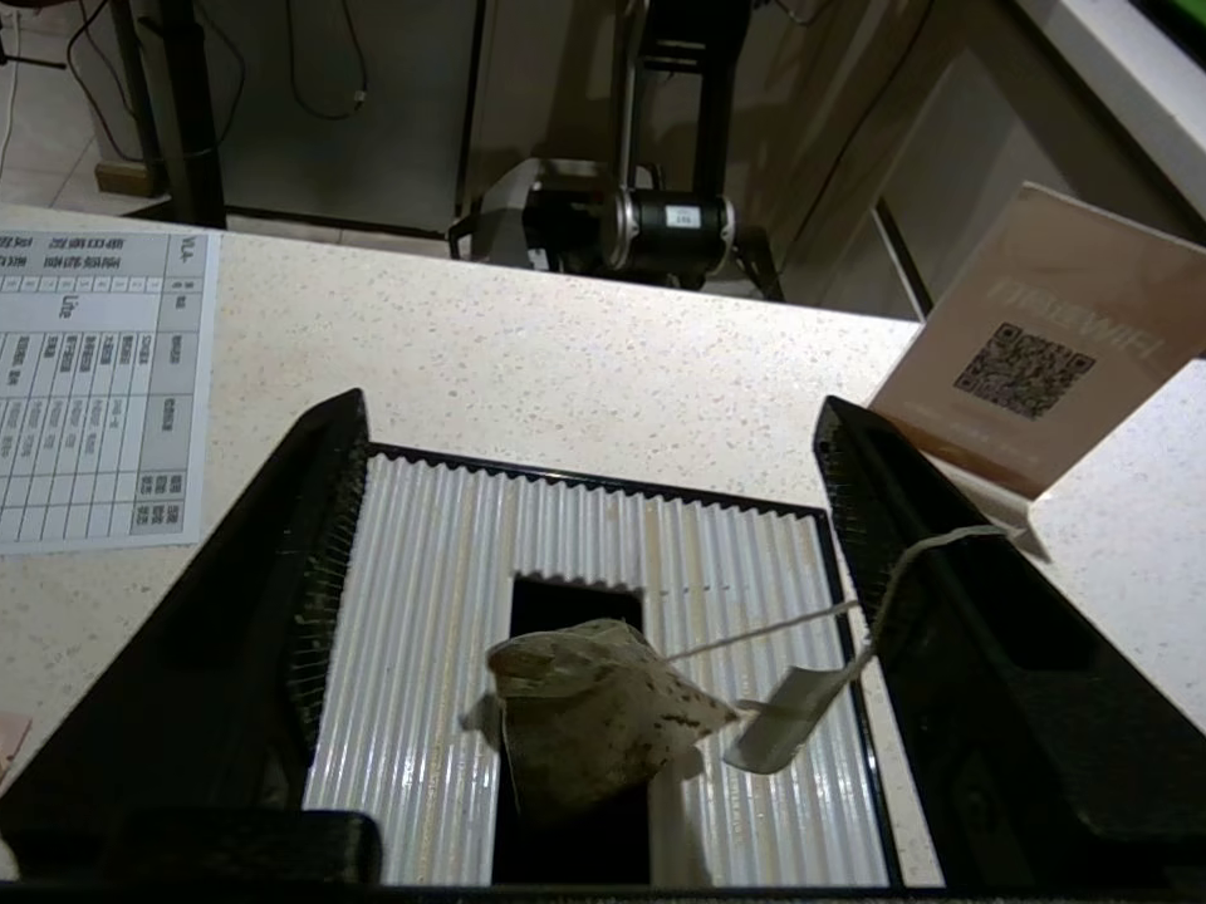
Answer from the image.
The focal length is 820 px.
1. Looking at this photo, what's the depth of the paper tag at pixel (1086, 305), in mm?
It's roughly 350 millimetres from the lens.
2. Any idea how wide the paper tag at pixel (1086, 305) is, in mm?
I'd estimate 102 millimetres.
